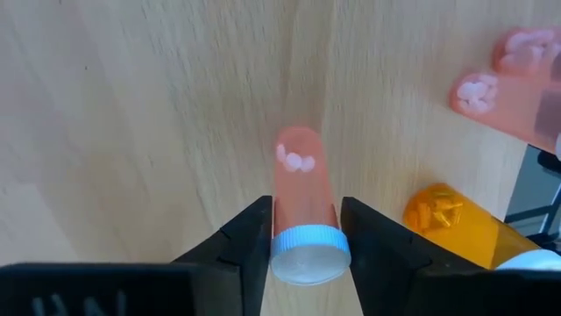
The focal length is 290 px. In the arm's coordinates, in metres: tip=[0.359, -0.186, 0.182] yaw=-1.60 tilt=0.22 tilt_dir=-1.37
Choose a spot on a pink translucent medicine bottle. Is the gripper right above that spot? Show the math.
Pink translucent medicine bottle: pixel (301, 190)
Spot straight below the gripper: (309, 209)
Gap right in the image ≈ -0.002 m
Gap up in the image ≈ 0.007 m
Image right, in the arm's axes = (cos(yaw), sin(yaw)) = (cos(-1.60), sin(-1.60)) = (-0.029, -1.000)
Image up, in the arm's axes = (-sin(yaw), cos(yaw)) = (1.000, -0.029)
Move = gap right × image right + gap up × image up = -0.002 × (-0.029, -1.000) + 0.007 × (1.000, -0.029) = (0.007, 0.002) m
New position = tip + move = (0.359, -0.186) + (0.007, 0.002) = (0.366, -0.184) m
Distance to move = √(0.007² + 0.002²) = 0.007 m
Lined up (within 0.02 m)? 0.007 < 0.02, so yes
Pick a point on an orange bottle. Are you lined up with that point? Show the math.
Orange bottle: pixel (456, 223)
Spot straight below the gripper: (309, 209)
Gap right in the image ≈ 0.090 m
Gap up in the image ≈ -0.027 m
Image right, in the arm's axes = (cos(yaw), sin(yaw)) = (cos(-1.60), sin(-1.60)) = (-0.029, -1.000)
Image up, in the arm's axes = (-sin(yaw), cos(yaw)) = (1.000, -0.029)
Move = gap right × image right + gap up × image up = 0.090 × (-0.029, -1.000) + (-0.027) × (1.000, -0.029) = (-0.030, -0.089) m
New position = tip + move = (0.359, -0.186) + (-0.030, -0.089) = (0.329, -0.275) m
Distance to move = √((-0.030)² + (-0.089)²) = 0.094 m
Lined up (within 0.02 m)? 0.094 ≥ 0.02, so no
